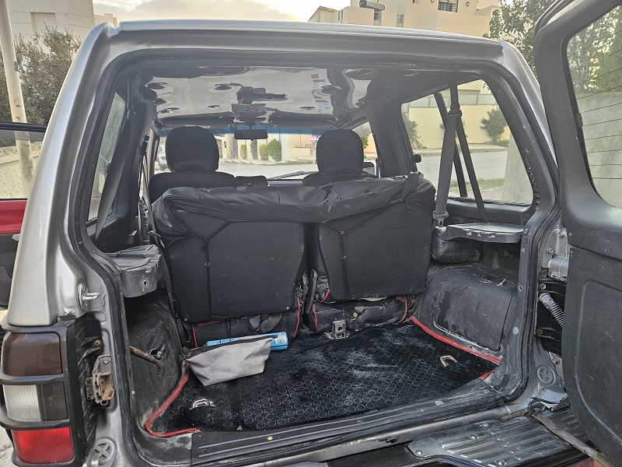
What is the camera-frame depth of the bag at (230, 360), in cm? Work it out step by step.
Edge pixels: (186, 360), (271, 341)
Physical size across the line of sight ≈ 32.0 cm
Size in pixels = √((271 - 186)² + (360 - 341)²) = 87 px
Focal length ≈ 410 px
Distance from the camera = focal length · physical size / size in pixels = 410 · 32.0 / 87 = 150.8 cm
